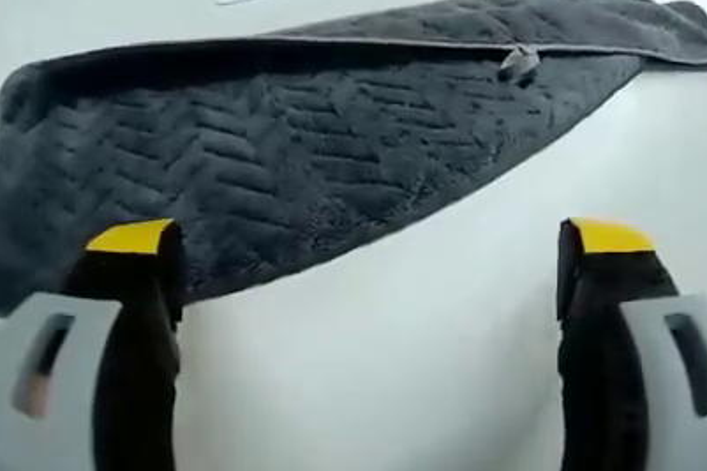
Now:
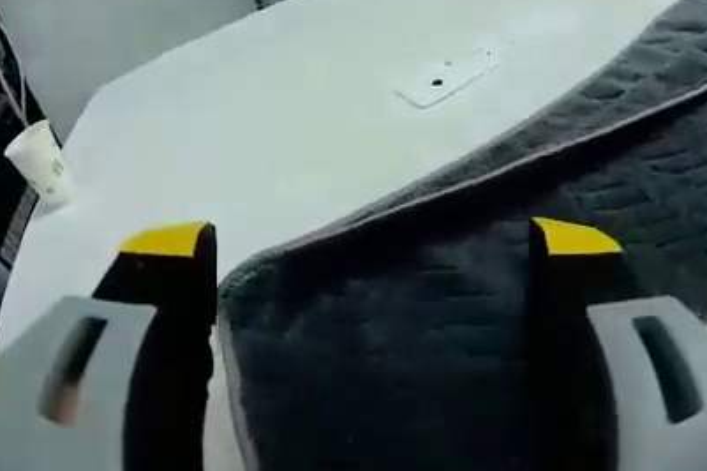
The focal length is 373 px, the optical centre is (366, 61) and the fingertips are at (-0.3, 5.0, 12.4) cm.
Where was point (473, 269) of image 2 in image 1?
[157, 113]
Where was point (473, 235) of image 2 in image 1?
[177, 92]
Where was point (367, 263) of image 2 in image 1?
[97, 90]
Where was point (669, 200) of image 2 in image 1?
[355, 120]
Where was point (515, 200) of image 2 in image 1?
[215, 73]
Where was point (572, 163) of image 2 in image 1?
[277, 57]
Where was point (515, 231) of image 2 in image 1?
[205, 97]
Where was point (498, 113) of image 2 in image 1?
[269, 21]
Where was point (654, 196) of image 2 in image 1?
[341, 111]
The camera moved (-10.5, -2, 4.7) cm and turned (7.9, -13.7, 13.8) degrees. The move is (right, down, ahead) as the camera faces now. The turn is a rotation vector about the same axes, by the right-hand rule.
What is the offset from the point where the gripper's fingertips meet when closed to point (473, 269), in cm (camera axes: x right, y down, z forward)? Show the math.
In image 1: (157, 113)
Lens distortion: too large to triangulate
Depth ≈ 14.6 cm
Right of the camera ≈ 4.9 cm
Down from the camera ≈ 9.4 cm
Offset = (right, down, depth) − fingertips = (4.9, 9.4, 14.6) − (-0.3, 5.0, 12.4) = (5.2, 4.4, 2.2) cm
Would closing now pinch that exact spot? no
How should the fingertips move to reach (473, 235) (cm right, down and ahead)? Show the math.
In image 1: (177, 92)
Lens distortion: too large to triangulate
Depth ≈ 16.2 cm
Right of the camera ≈ 5.2 cm
Down from the camera ≈ 8.5 cm
Offset = (right, down, depth) − fingertips = (5.2, 8.5, 16.2) − (-0.3, 5.0, 12.4) = (5.5, 3.5, 3.8) cm
Would closing now pinch that exact spot? no
